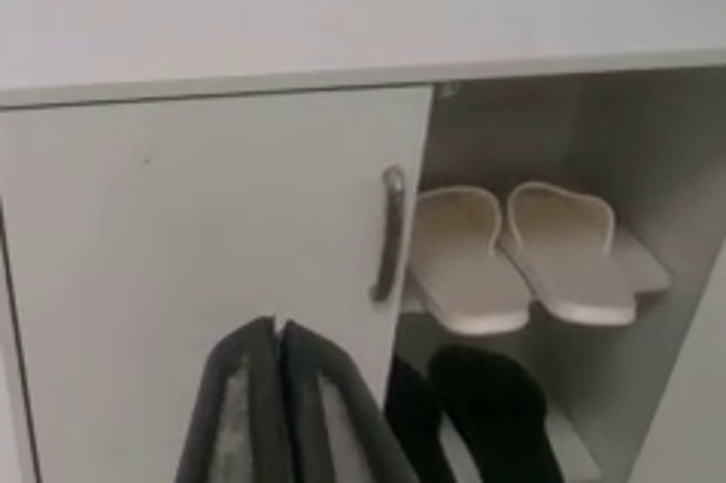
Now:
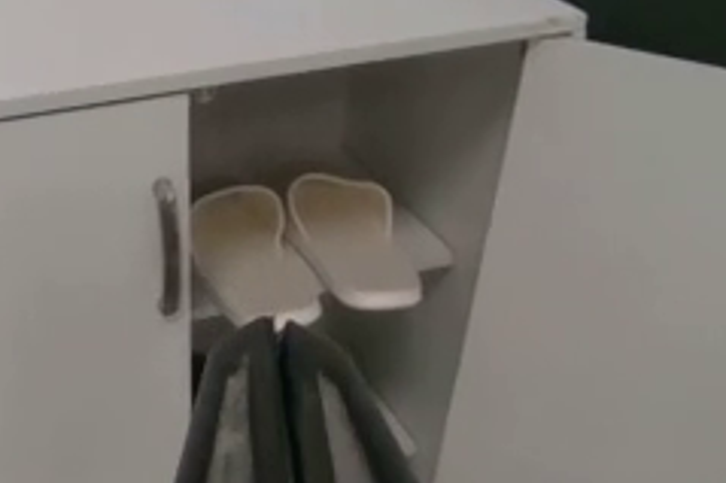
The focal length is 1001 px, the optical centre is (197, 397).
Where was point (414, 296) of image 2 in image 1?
[626, 315]
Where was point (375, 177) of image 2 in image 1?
[599, 193]
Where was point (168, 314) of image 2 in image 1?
[378, 303]
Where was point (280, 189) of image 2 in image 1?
[501, 194]
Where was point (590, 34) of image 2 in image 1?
out of view
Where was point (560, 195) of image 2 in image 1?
out of view
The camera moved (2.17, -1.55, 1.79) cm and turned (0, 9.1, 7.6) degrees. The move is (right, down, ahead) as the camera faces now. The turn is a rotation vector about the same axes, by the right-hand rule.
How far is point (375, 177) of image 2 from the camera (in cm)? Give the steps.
In image 1: (599, 193)
Lens distortion: small
With the camera's turn undone = (599, 193) rotated by (0, -9.1, -7.6) degrees = (396, 164)
Shift in x = 396 - 375 = 21 px
Pixels from centre = 396 - 197 = 199 px
Depth = (focal length · move right - pixels from centre · move ahead) / shift = (1001 · 2.17 - 199 · 1.79) / 21 = (2172.17 - 356.21) / 21 = 1815.96 / 21 = 86.5 cm
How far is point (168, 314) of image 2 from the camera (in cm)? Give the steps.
In image 1: (378, 303)
Lens distortion: small
With the camera's turn undone = (378, 303) rotated by (0, -9.1, -7.6) degrees = (204, 292)
Shift in x = 204 - 168 = 36 px
Pixels from centre = 204 - 197 = 7 px
Depth = (focal length · move right - pixels from centre · move ahead) / shift = (1001 · 2.17 - 7 · 1.79) / 36 = (2172.17 - 12.53) / 36 = 2159.64 / 36 = 60.0 cm
